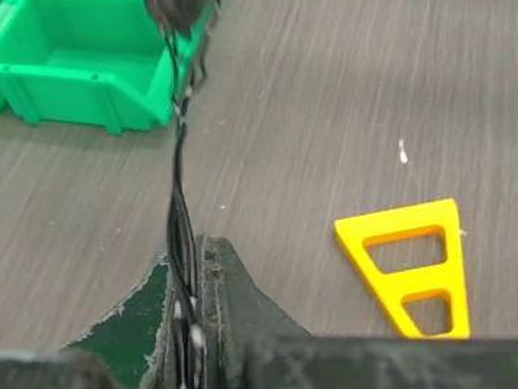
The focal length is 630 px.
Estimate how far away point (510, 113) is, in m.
0.559
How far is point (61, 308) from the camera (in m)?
0.506
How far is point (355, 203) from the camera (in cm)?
52.6
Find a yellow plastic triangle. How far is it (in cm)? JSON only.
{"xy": [401, 288], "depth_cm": 45.9}
